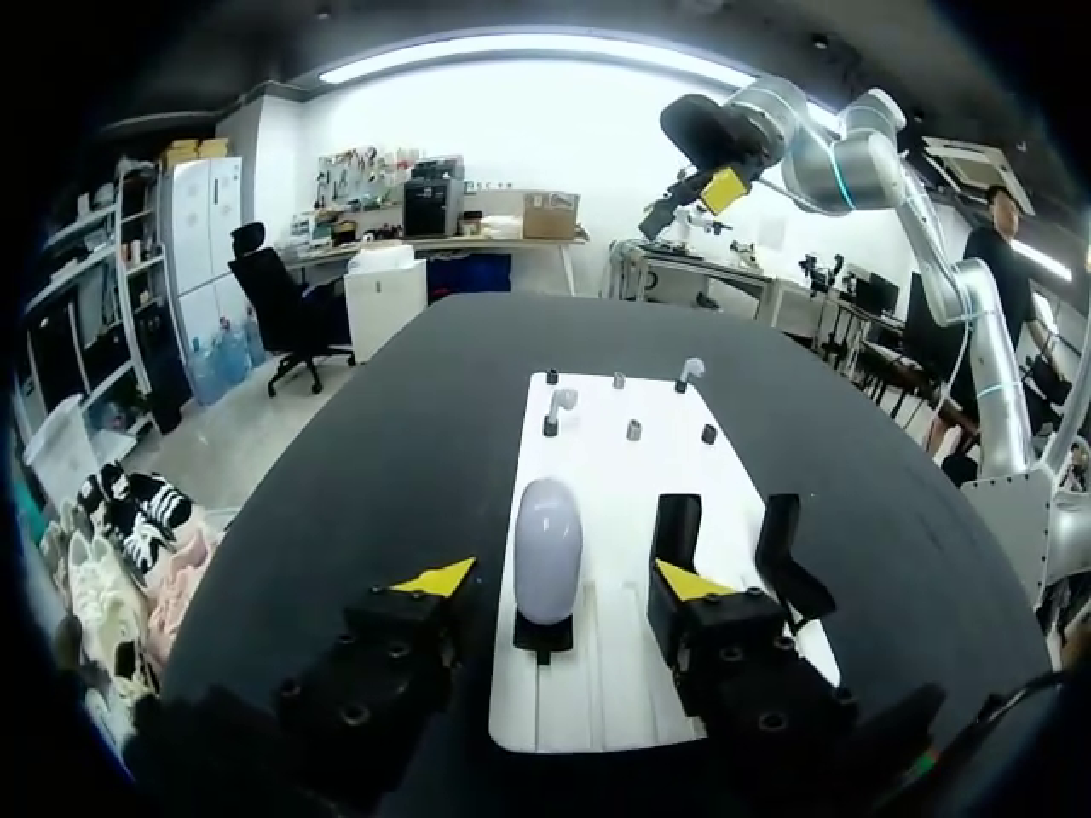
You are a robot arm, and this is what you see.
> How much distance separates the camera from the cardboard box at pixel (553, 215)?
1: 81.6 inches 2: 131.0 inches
1
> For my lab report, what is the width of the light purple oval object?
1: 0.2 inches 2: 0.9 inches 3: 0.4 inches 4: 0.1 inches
2
